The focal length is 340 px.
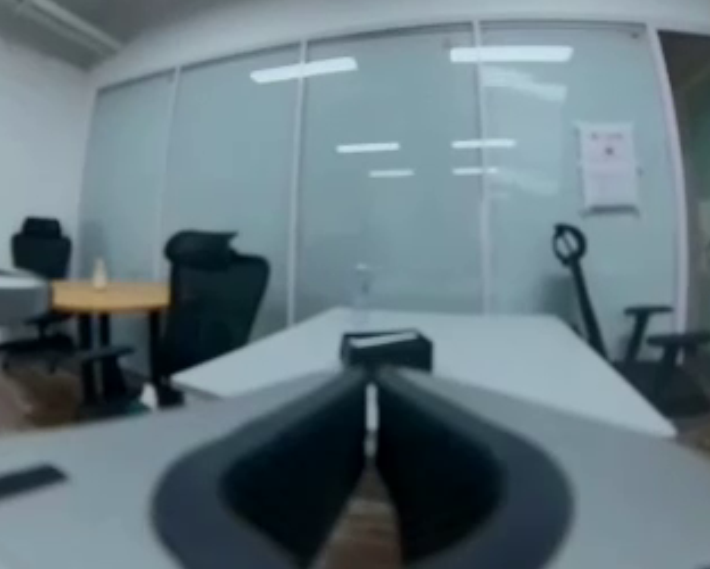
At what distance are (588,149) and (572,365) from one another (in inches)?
50.96

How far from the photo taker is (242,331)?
1264 mm

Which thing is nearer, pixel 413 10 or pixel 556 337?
pixel 556 337

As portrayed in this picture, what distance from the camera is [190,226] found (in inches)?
86.96

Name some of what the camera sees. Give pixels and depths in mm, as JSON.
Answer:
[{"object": "black holder", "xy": [385, 349], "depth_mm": 792}]

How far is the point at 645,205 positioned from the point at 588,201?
33.4cm

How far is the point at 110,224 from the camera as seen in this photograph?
2.47 metres

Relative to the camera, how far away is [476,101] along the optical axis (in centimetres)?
159.9

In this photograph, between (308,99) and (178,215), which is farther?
(178,215)

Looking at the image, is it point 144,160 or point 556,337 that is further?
point 144,160

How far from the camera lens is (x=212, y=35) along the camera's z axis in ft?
6.74

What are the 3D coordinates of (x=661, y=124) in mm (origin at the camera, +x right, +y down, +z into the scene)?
(1685, -790, 1319)

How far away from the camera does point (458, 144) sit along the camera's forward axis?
165.9cm

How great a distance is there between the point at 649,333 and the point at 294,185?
2.17m

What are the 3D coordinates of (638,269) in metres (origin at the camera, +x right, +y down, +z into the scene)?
(1.470, -0.010, 1.475)

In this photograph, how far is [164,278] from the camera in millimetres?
2318

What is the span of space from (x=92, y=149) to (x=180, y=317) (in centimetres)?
240.6

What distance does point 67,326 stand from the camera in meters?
2.81
